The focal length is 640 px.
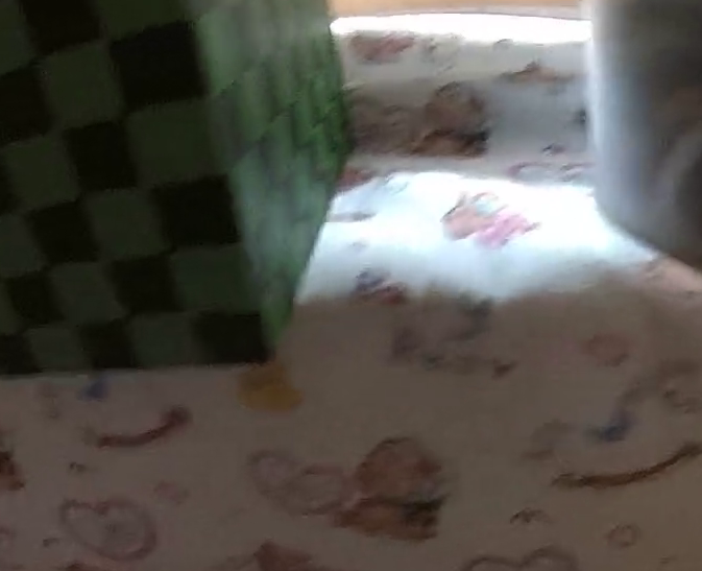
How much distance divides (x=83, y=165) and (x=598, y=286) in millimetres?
104

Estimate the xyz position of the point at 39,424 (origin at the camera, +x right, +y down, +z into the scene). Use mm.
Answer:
(-90, 36, 165)

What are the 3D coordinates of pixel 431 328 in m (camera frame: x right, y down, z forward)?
(0.017, 0.009, 0.136)

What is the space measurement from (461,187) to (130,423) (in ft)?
0.368

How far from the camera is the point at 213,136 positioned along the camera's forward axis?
0.097 metres

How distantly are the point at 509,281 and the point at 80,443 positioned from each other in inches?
4.88

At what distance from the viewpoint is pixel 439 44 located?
0.211 metres

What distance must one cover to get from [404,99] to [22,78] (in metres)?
0.149

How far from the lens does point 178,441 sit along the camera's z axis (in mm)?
161

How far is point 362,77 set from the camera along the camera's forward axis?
0.219 meters

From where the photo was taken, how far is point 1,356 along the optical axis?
12.6cm

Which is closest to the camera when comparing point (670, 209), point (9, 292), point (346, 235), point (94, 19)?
point (94, 19)

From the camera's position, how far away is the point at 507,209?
16.5 cm

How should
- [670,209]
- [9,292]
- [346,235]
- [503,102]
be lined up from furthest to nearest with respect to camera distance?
[503,102] → [346,235] → [670,209] → [9,292]

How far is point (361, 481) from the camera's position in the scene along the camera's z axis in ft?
0.519

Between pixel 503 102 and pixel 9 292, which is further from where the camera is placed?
pixel 503 102

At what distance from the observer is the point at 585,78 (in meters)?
0.205

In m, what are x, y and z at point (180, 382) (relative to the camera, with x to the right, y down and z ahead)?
(-0.041, 0.023, 0.150)

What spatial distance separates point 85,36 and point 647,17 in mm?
112

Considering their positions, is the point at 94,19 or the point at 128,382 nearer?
the point at 94,19

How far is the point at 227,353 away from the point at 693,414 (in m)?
0.107

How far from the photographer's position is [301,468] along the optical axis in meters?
0.159
